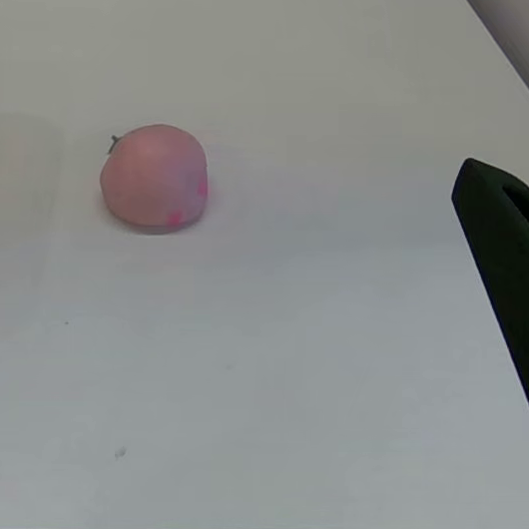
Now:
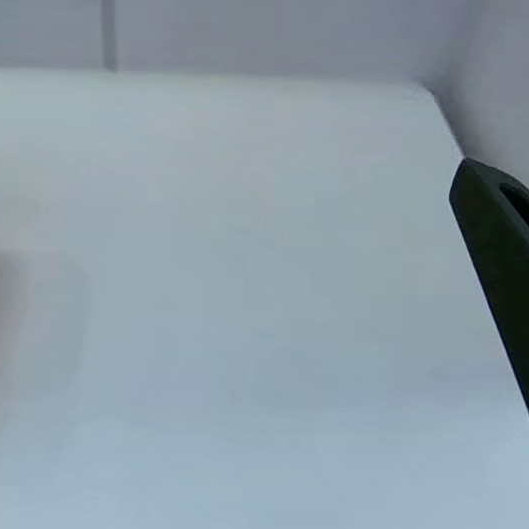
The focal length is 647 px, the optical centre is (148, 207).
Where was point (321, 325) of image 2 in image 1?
[321, 170]
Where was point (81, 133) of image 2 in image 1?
[42, 1]
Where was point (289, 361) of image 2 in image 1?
[286, 205]
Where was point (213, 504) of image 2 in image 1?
[203, 350]
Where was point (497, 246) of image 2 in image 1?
on the gripper
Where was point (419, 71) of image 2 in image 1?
out of view
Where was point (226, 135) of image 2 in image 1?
out of view
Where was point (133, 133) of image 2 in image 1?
[100, 0]
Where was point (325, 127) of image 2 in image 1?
out of view
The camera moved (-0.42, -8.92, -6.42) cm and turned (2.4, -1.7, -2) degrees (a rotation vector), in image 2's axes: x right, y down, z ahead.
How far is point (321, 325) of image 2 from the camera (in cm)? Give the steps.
Match in image 1: (321, 170)
Lens distortion: small
Corrected for the turn = (321, 170) rotated by (-2.4, 1.7, 2) degrees = (342, 203)
Shift in y = 203 - 325 = -122 px
Pixels from centre = 203 - 207 = -4 px
Depth = (focal length * move down - pixels from centre * move ahead) / shift = (647 * (-8.92) - (-4) * (-6.42)) / (-122) = (-5771.24 - 25.68) / (-122) = -5796.92 / (-122) = 47.5 cm
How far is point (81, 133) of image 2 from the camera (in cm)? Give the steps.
Match in image 1: (42, 1)
Lens distortion: small
Corrected for the turn = (42, 1) rotated by (-2.4, 1.7, 2) degrees = (69, 28)
Shift in y = 28 - 133 = -105 px
Pixels from centre = 28 - 207 = -179 px
Depth = (focal length * move down - pixels from centre * move ahead) / shift = (647 * (-8.92) - (-179) * (-6.42)) / (-105) = (-5771.24 - 1149.18) / (-105) = -6920.42 / (-105) = 65.9 cm
